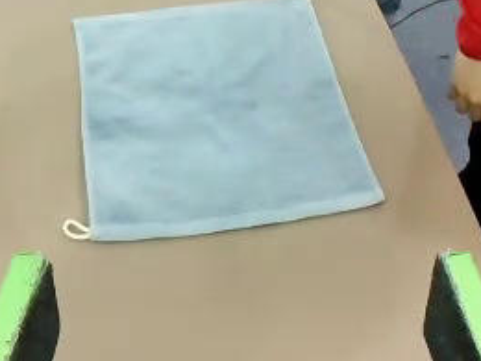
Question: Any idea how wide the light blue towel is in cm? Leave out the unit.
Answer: 33.4

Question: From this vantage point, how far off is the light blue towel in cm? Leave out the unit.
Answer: 83.4

